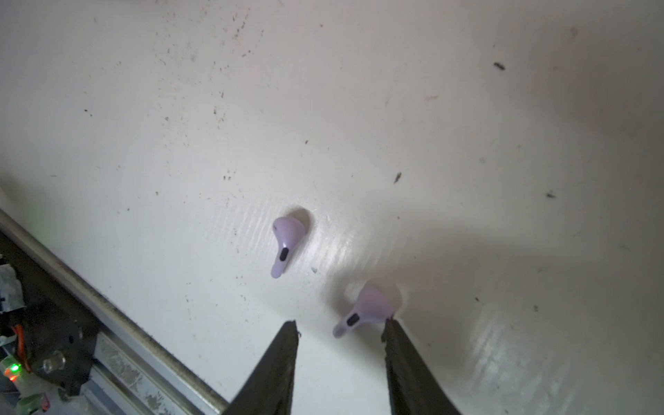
1. Say the depth of the surface at (x=330, y=199).
By my estimate, the surface at (x=330, y=199) is 0.112 metres from the camera.
2. Say the depth of the surface at (x=577, y=297).
By my estimate, the surface at (x=577, y=297) is 0.086 metres from the camera.
3. Say the depth of the surface at (x=345, y=93).
By my estimate, the surface at (x=345, y=93) is 0.106 metres from the camera.
4. Say the depth of the surface at (x=178, y=105).
By my estimate, the surface at (x=178, y=105) is 0.137 metres from the camera.
5. Say the depth of the surface at (x=495, y=251).
By my estimate, the surface at (x=495, y=251) is 0.093 metres from the camera.
6. Say the depth of the surface at (x=342, y=52).
By my estimate, the surface at (x=342, y=52) is 0.105 metres from the camera.
7. The surface at (x=210, y=255) — depth?
By my estimate, the surface at (x=210, y=255) is 0.138 metres from the camera.
